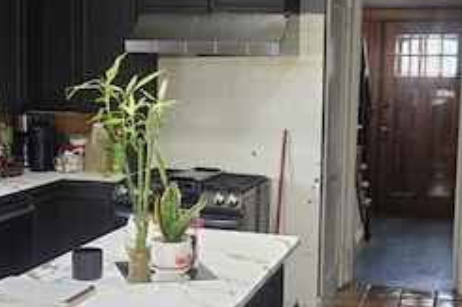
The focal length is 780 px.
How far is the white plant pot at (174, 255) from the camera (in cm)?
245.3
